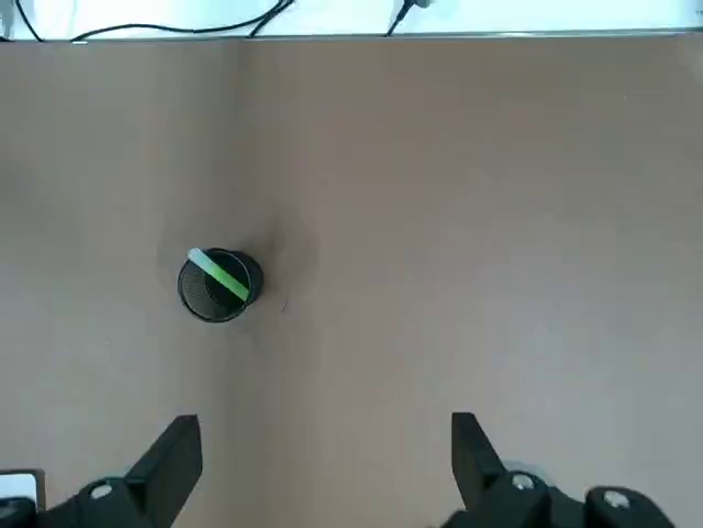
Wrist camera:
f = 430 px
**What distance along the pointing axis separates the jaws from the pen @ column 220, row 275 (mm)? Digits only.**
374

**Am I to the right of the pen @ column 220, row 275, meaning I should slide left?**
Yes

